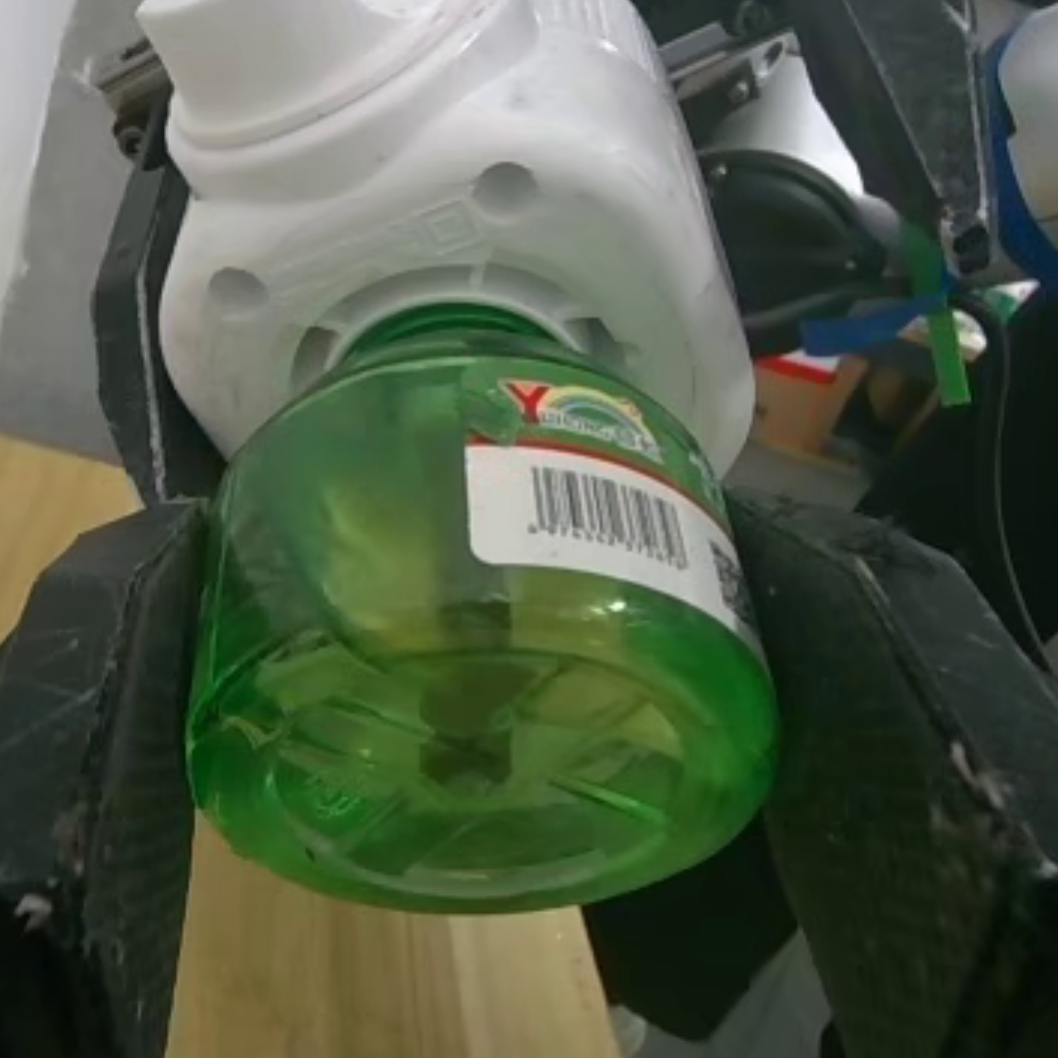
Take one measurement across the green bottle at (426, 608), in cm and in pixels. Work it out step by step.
True size: about 3.8 cm
Edges: (205, 608), (747, 608)
Apparent size = 747 - 205 = 542 px
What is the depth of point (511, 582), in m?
0.073
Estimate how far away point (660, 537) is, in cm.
7.9
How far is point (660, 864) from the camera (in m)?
0.087
